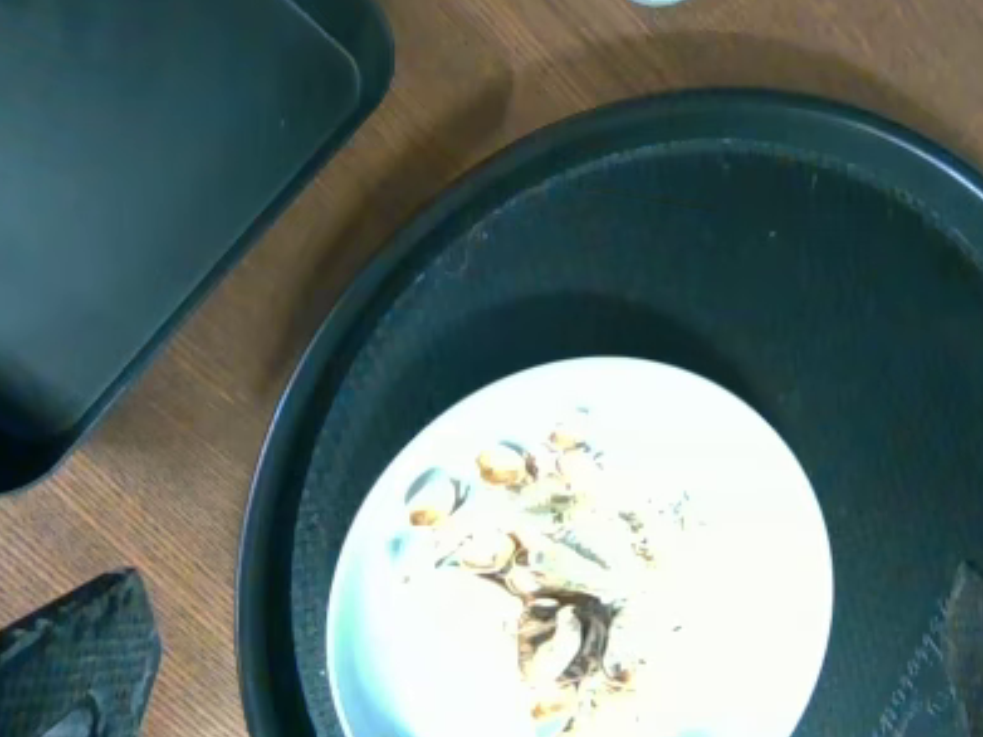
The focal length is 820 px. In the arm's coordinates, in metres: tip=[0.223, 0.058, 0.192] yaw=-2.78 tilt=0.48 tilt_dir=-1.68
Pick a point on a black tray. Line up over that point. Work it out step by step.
Black tray: at (71, 59)
Going straight down, the gripper lands at: (422, 398)
Offset right in the picture ~ -0.113 m
Offset up in the picture ~ 0.111 m
Picture right, in the arm's axes = (cos(yaw), sin(yaw)) = (cos(-2.78), sin(-2.78)) = (-0.935, -0.354)
Picture up, in the arm's axes = (-sin(yaw), cos(yaw)) = (0.354, -0.935)
Move = offset right * picture right + offset up * picture up = -0.113 * (-0.935, -0.354) + 0.111 * (0.354, -0.935) = (0.145, -0.064) m
Target = tip + move = (0.223, 0.058) + (0.145, -0.064) = (0.368, -0.006) m
Length of the move = sqrt(0.145**2 + (-0.064)**2) = 0.158 m
Already lined up (within 0.02 m)? 0.158 >= 0.02, so no
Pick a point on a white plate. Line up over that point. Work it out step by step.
White plate: at (431, 705)
Going straight down, the gripper lands at: (422, 398)
Offset right in the picture ~ 0.004 m
Offset up in the picture ~ -0.113 m
Picture right, in the arm's axes = (cos(yaw), sin(yaw)) = (cos(-2.78), sin(-2.78)) = (-0.935, -0.354)
Picture up, in the arm's axes = (-sin(yaw), cos(yaw)) = (0.354, -0.935)
Move = offset right * picture right + offset up * picture up = 0.004 * (-0.935, -0.354) + (-0.113) * (0.354, -0.935) = (-0.044, 0.104) m
Target = tip + move = (0.223, 0.058) + (-0.044, 0.104) = (0.179, 0.162) m
Length of the move = sqrt((-0.044)**2 + 0.104**2) = 0.113 m
Already lined up (within 0.02 m)? 0.113 >= 0.02, so no
